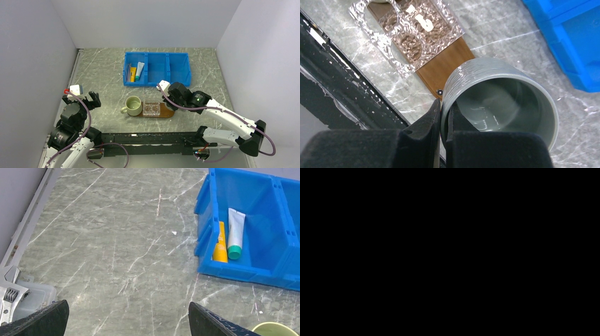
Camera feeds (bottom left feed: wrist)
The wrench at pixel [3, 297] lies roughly 28 cm from the fingertips.
